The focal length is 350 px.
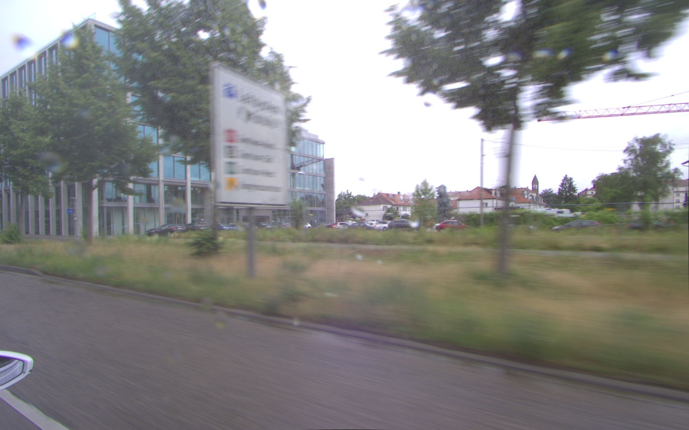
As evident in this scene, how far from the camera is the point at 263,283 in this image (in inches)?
300

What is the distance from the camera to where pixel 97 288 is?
28.1ft

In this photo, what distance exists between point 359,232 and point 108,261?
42.1 ft

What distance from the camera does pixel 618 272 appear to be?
8924 mm

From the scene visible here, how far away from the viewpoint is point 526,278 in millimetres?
7868

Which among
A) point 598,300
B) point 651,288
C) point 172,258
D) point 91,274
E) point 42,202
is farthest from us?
point 42,202

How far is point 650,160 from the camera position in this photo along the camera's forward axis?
145ft

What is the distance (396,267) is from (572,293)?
451 cm

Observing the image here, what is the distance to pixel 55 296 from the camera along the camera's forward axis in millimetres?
7471

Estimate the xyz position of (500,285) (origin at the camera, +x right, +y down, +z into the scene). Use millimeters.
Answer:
(3337, 1315, 7566)

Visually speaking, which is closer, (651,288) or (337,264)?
(651,288)

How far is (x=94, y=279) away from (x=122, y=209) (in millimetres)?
45209

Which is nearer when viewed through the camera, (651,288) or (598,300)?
(598,300)

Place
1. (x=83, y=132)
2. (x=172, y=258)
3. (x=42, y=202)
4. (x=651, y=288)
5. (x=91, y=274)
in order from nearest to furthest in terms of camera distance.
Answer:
(x=651, y=288), (x=91, y=274), (x=172, y=258), (x=83, y=132), (x=42, y=202)

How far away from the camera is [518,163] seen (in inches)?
308

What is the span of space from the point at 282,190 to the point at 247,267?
2412 mm

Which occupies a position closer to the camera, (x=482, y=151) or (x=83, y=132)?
(x=83, y=132)

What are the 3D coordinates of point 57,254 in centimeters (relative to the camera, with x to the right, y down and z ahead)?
(-1062, 118, 1303)

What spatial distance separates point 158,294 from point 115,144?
15.1 meters

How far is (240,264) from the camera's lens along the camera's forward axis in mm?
10165

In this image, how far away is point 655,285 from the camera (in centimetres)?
807

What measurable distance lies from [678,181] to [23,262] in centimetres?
6183

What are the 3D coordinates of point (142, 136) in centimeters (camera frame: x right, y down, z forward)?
(-1067, -431, 1854)
